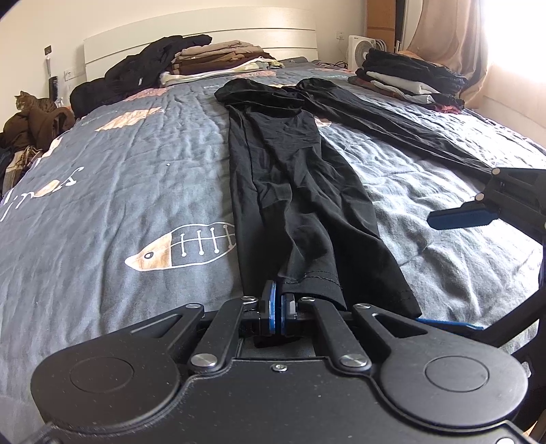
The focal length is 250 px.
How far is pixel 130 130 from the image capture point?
0.510m

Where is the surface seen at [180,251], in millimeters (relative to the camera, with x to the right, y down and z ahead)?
(-87, 24, 211)

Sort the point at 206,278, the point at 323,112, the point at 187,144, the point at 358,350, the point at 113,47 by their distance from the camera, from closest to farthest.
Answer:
the point at 358,350 → the point at 206,278 → the point at 187,144 → the point at 323,112 → the point at 113,47

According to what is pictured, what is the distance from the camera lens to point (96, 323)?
149 millimetres

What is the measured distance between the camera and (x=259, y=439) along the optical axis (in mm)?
36

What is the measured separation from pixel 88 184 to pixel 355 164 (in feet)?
1.362

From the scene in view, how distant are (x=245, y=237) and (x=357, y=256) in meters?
0.096

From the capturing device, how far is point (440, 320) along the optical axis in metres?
0.154

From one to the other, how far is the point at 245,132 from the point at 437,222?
1.157 feet

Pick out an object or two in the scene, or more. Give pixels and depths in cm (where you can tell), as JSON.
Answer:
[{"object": "fan", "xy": [361, 55]}, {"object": "grey bedspread", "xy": [119, 191], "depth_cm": 29.3}, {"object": "black jacket", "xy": [136, 75], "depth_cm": 95.7}]

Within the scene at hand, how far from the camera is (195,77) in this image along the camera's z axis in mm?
1090

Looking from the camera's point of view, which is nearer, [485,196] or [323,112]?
[485,196]

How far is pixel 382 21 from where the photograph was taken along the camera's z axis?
4.709 ft

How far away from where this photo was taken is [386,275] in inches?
6.30

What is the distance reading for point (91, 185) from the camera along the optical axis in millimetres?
312

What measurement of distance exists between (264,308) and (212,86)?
1.055 meters

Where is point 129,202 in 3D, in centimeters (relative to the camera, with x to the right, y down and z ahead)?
(-18.3, -2.7, 27.3)

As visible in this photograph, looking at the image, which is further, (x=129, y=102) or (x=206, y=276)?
(x=129, y=102)
